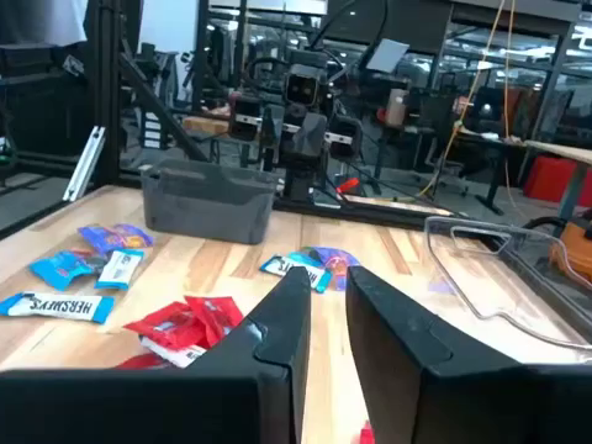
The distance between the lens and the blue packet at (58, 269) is 0.429 m.
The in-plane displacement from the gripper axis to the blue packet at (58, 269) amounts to 0.271 m left and 0.145 m down.
